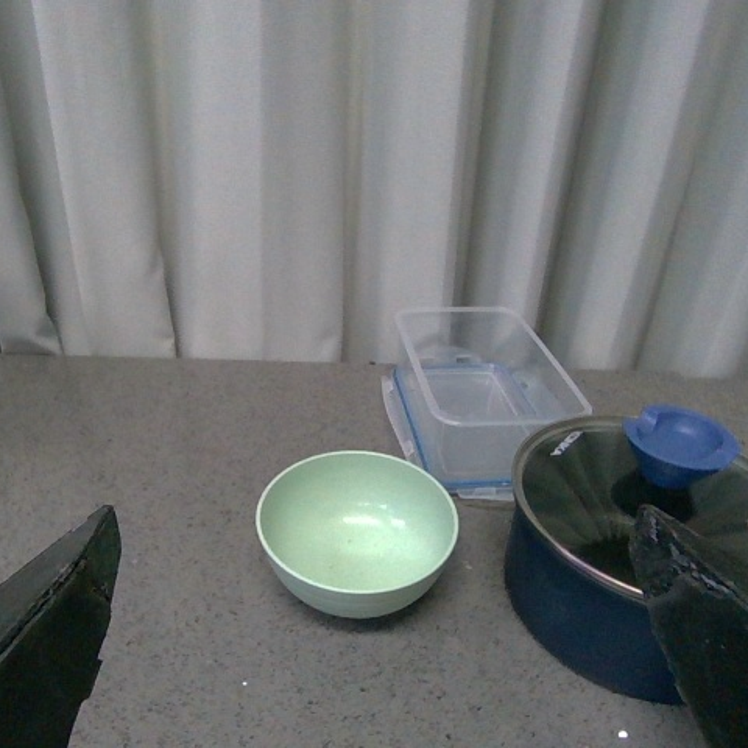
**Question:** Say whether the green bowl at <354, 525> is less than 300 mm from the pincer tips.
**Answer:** no

